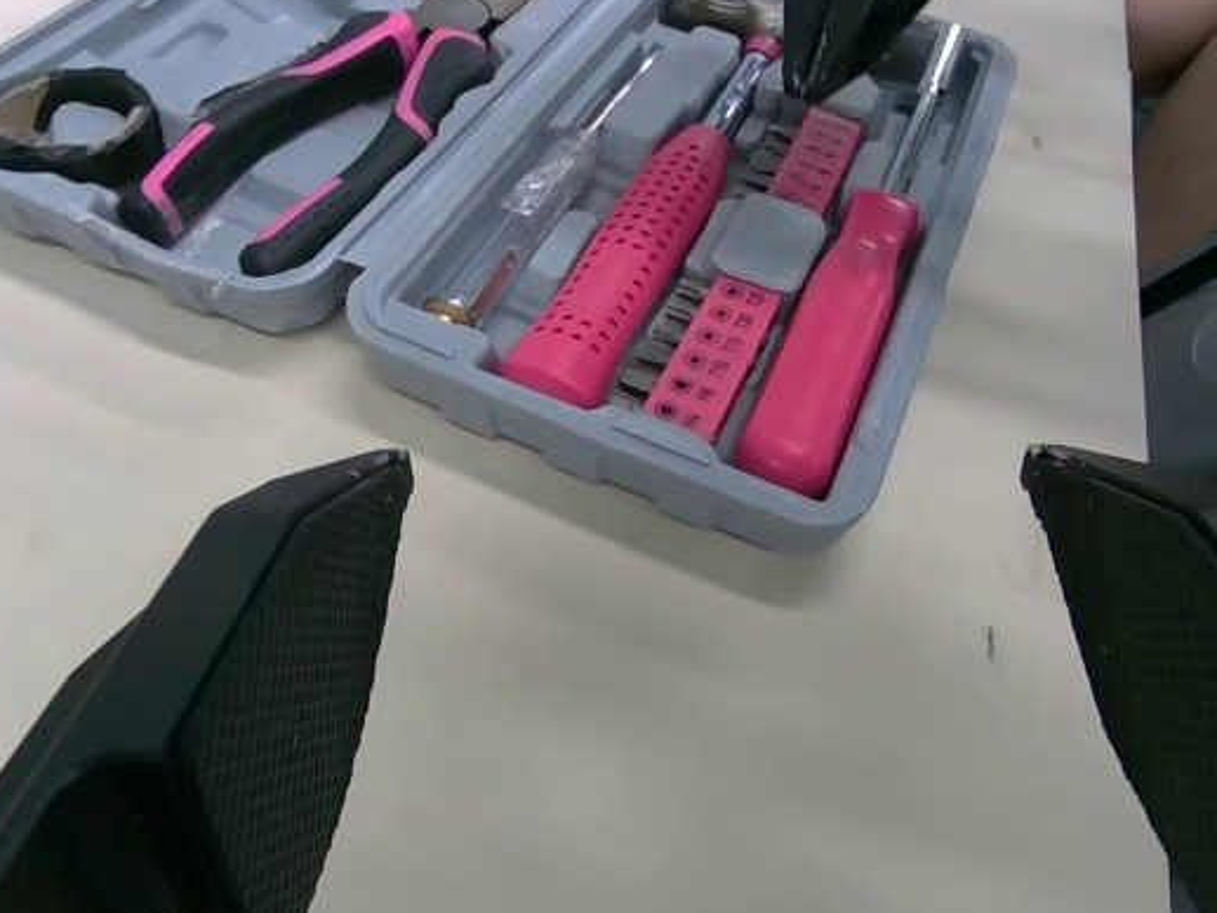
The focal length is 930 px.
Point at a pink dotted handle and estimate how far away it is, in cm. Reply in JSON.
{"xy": [566, 358], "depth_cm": 18.6}
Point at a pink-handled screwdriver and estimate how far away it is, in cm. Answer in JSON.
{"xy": [789, 445], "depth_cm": 17.5}
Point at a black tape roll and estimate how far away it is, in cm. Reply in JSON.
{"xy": [10, 135], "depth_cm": 21.8}
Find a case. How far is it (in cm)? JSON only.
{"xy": [194, 10], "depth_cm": 25.9}
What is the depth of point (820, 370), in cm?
18.6
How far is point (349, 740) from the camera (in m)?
0.083
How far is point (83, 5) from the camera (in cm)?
24.5
